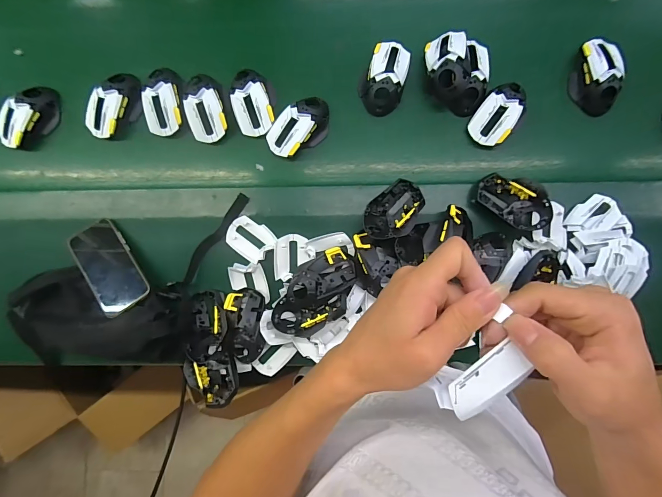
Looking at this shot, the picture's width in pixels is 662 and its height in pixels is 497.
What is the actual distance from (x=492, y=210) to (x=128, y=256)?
0.591m

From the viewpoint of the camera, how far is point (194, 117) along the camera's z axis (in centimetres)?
57.7

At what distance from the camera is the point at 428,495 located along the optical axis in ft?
0.873

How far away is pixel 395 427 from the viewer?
1.061 feet

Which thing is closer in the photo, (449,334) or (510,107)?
(449,334)

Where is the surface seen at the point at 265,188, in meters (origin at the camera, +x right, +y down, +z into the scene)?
(-0.114, -0.103, 0.601)

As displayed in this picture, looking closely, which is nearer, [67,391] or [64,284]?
[64,284]

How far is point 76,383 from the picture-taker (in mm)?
1148

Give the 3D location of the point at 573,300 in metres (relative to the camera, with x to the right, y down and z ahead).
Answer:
(0.143, 0.031, 0.206)

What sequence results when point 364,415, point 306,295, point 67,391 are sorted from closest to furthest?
1. point 364,415
2. point 306,295
3. point 67,391

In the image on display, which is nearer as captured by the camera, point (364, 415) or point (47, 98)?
point (364, 415)

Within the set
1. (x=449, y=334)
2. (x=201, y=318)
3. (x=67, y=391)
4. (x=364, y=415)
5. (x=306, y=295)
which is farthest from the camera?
(x=67, y=391)

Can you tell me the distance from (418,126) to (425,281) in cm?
44.8

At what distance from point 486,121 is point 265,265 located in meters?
0.428

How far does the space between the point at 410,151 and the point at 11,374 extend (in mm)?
1285

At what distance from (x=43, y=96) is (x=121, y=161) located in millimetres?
162

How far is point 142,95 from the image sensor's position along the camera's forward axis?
1.886ft

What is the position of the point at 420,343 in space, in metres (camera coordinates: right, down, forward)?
(0.055, 0.058, 0.212)

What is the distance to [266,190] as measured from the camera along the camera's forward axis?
60.1 cm

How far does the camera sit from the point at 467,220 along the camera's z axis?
56.3cm

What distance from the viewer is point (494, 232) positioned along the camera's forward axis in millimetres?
561

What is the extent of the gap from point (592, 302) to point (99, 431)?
4.571 feet

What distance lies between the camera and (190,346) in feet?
1.810
